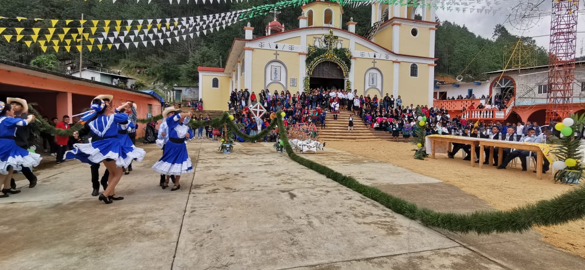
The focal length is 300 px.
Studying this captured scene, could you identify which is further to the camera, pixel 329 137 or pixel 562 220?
pixel 329 137

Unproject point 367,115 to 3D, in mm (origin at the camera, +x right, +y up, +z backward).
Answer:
(5216, 1375, -21015)

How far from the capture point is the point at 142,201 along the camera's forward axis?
5.07 m

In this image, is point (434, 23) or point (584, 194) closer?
point (584, 194)

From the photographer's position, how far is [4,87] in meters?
12.1

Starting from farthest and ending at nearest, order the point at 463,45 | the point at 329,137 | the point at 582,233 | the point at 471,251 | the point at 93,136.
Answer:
the point at 463,45 → the point at 329,137 → the point at 93,136 → the point at 582,233 → the point at 471,251

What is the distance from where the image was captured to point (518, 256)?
3.09 m

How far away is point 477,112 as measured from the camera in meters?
24.9

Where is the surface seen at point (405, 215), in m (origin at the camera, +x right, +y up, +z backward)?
(1.59, -1.13, -4.28)

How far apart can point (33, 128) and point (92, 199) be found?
3.42 m

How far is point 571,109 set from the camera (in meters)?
21.9

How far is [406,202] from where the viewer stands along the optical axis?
4.47 m

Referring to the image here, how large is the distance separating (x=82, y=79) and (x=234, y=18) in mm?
6416

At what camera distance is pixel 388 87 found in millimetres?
25701

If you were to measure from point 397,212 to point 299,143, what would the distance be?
25.5 feet

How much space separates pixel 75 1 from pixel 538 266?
5747cm

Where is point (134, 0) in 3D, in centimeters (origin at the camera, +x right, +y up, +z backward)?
(-2611, 2239, -5059)

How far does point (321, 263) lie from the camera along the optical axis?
2898 millimetres

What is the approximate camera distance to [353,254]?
309cm

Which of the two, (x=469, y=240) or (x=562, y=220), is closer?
(x=562, y=220)

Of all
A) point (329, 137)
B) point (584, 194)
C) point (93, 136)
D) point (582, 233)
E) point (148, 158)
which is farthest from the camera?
point (329, 137)

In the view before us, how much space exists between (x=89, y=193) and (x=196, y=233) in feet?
10.4

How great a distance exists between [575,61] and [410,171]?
69.7 ft
